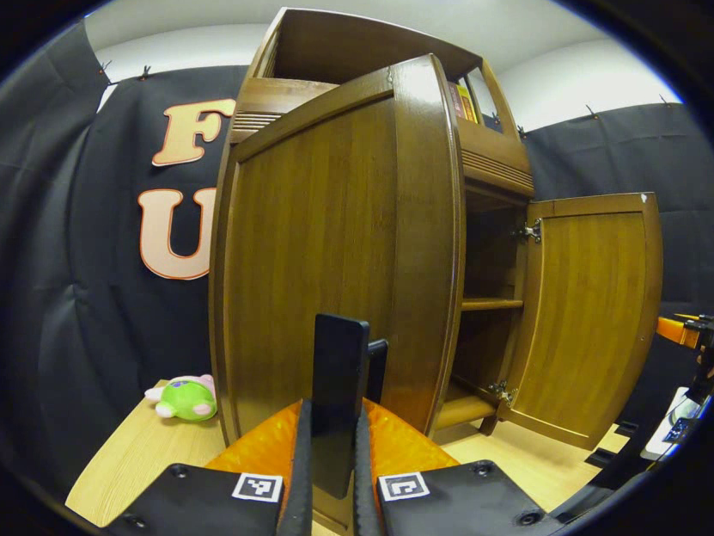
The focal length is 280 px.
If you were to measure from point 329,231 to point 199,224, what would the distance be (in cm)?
63.7

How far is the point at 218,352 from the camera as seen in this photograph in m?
0.299

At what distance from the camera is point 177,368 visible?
2.272ft

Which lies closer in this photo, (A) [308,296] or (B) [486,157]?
(A) [308,296]

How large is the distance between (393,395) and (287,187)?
20.8 centimetres

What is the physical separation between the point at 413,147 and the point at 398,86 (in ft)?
0.206

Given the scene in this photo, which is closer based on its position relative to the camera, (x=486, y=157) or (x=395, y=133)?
(x=395, y=133)

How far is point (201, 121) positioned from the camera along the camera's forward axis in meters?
0.673

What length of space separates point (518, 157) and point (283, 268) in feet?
1.727

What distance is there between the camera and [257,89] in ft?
1.002

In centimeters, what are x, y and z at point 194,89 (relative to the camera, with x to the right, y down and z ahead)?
(-57.7, -77.7, 68.7)

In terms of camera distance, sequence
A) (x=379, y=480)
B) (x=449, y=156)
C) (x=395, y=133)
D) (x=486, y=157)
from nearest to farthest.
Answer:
1. (x=379, y=480)
2. (x=449, y=156)
3. (x=395, y=133)
4. (x=486, y=157)

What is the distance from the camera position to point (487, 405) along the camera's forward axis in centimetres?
52.1

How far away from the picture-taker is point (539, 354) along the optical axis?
16.65 inches

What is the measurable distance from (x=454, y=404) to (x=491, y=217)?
19.55 inches

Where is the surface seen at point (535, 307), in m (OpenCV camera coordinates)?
(0.343, 0.080, 0.439)

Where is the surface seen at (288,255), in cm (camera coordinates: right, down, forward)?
(-5.8, -1.3, 22.8)

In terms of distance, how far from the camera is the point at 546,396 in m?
0.392

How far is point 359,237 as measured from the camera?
0.589 feet

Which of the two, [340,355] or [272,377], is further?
[272,377]

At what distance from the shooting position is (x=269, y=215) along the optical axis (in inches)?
9.87

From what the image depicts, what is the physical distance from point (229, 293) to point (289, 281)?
0.120 m

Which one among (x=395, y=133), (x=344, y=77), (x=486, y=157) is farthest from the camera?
(x=344, y=77)
